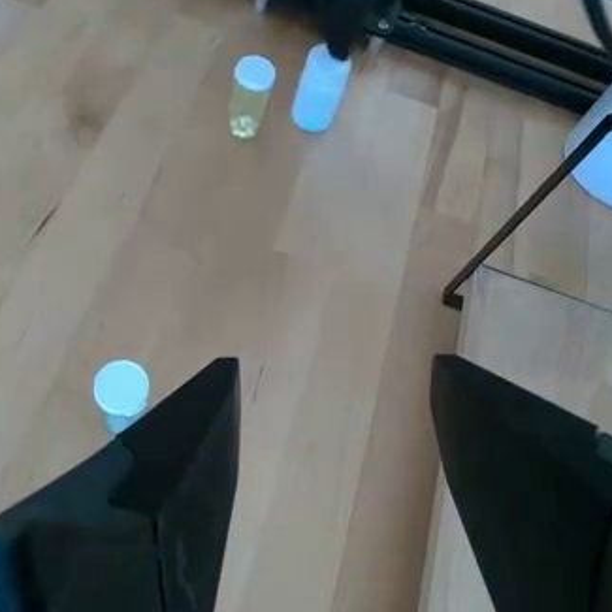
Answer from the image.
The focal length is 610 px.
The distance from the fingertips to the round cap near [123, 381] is 21 centimetres.
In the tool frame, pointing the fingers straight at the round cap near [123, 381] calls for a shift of 9 centimetres left and 9 centimetres down.
